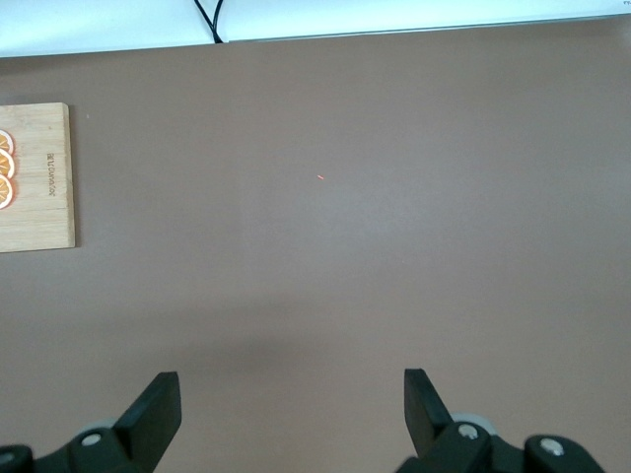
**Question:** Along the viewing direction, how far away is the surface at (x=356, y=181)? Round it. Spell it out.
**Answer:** Sixty-three centimetres.

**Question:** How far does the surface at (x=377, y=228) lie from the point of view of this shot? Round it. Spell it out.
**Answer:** Sixty-three centimetres.

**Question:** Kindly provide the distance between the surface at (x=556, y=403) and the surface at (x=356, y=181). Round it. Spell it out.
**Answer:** Fifty centimetres.

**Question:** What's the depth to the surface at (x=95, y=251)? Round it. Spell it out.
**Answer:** Sixty-three centimetres.

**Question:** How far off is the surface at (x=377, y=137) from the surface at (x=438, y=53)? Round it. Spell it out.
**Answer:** Eighteen centimetres.

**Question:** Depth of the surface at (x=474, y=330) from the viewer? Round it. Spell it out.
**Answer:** Sixty-three centimetres.

